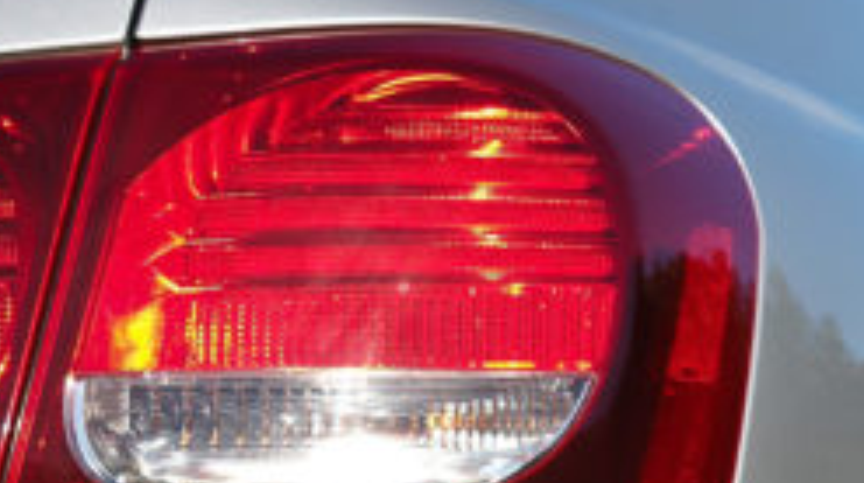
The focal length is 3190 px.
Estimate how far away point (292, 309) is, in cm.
172.6
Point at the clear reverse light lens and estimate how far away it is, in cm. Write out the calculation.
Location: (313, 439)
Edges: (75, 446), (564, 432)
Size in pixels = √((564 − 75)² + (446 − 432)²) = 489 px
Physical size ≈ 26.4 cm
Distance from the camera = focal length × physical size ÷ size in pixels = 3190 × 26.4 ÷ 489 = 172.2 cm
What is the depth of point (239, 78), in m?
1.745
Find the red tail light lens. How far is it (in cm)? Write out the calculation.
Location: (397, 306)
Edges: (54, 348), (753, 264)
Size in pixels = √((753 − 54)² + (348 − 264)²) = 704 px
Physical size ≈ 38.4 cm
Distance from the camera = focal length × physical size ÷ size in pixels = 3190 × 38.4 ÷ 704 = 174.0 cm
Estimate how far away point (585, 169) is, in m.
1.759
